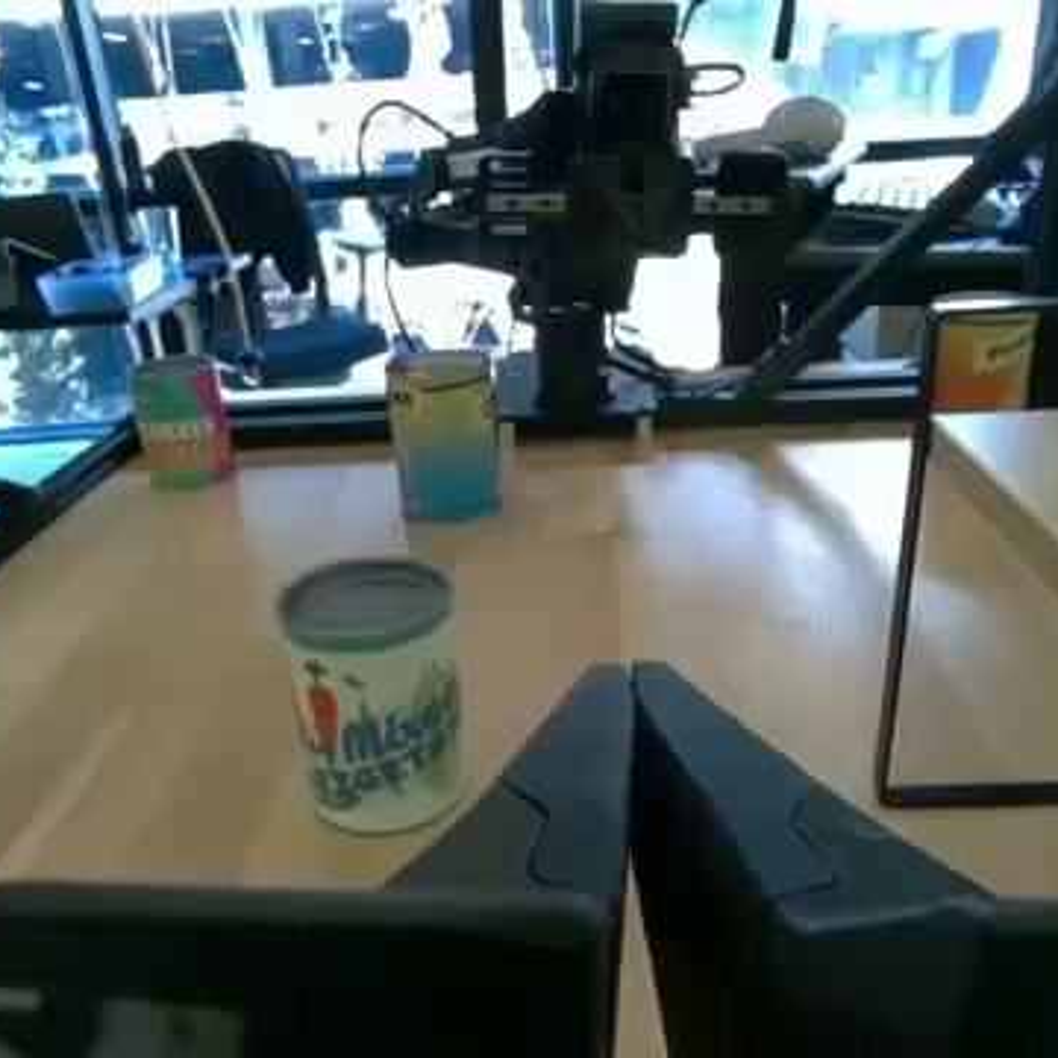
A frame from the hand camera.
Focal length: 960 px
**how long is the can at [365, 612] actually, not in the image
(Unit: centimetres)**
About 10.2 centimetres

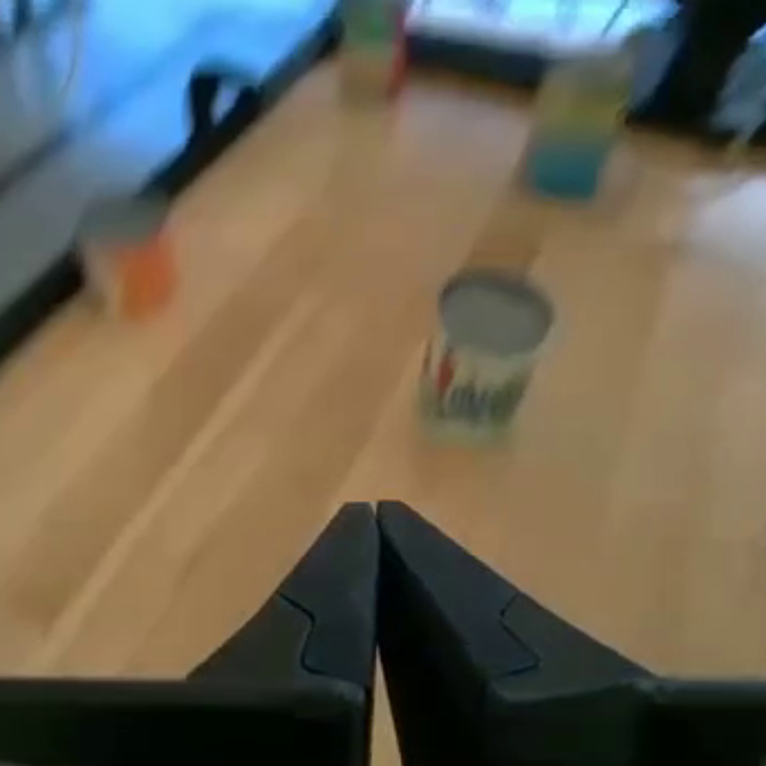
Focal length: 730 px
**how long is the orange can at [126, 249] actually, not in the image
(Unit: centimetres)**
About 8.2 centimetres

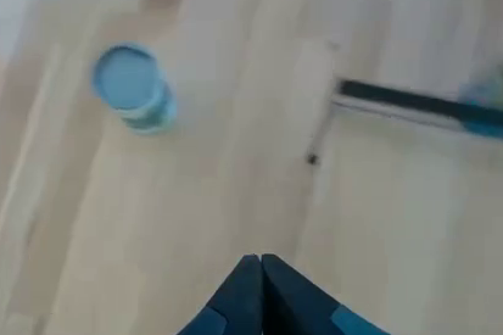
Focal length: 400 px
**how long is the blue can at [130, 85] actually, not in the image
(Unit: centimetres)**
About 10.4 centimetres

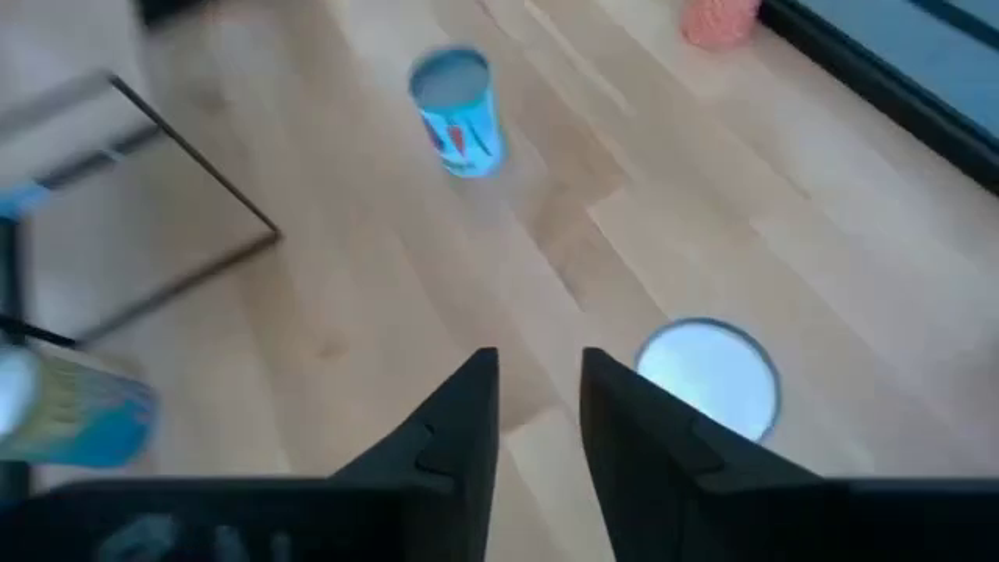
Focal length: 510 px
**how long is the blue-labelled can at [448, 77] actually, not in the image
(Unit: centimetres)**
About 9.8 centimetres

